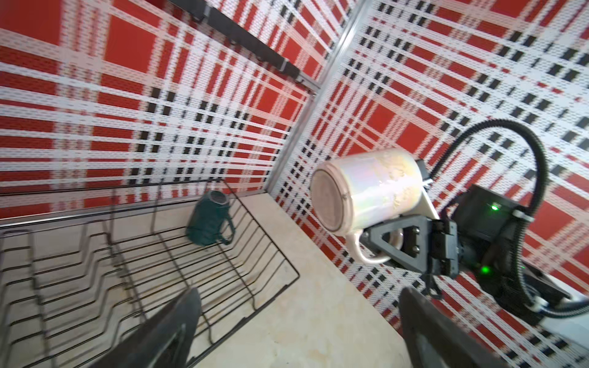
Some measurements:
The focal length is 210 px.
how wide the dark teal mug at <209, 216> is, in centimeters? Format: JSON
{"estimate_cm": 9.1}

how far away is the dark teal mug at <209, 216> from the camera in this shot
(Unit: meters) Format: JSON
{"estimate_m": 0.472}

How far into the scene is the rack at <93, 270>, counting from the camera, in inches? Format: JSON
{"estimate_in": 14.7}

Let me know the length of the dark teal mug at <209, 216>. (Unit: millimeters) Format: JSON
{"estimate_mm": 129}

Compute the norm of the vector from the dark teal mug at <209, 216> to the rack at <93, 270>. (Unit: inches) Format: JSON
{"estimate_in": 8.3}

